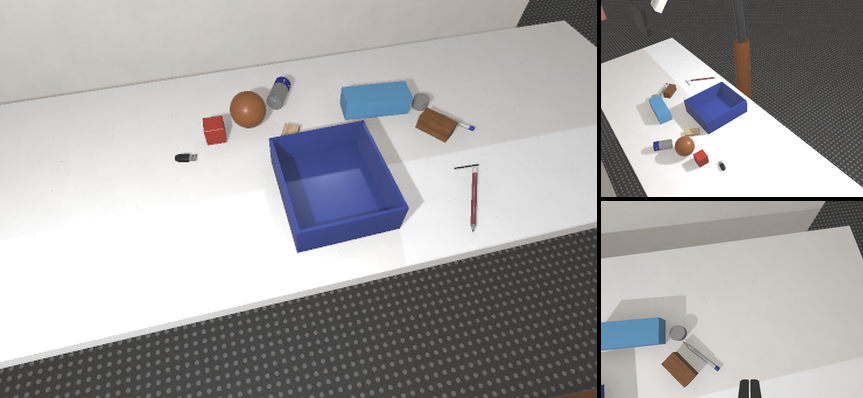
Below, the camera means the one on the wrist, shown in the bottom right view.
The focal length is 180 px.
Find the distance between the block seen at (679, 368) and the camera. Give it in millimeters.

Estimated at 356 mm.

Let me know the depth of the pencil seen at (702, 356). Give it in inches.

Roughly 15.0 in from the viewpoint.

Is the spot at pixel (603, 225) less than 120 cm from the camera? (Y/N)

Y

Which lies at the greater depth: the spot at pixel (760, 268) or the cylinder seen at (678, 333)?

That would be the spot at pixel (760, 268).

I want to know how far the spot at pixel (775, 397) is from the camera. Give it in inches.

Roughly 14.5 in from the viewpoint.

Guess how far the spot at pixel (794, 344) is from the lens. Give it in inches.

Roughly 15.5 in from the viewpoint.

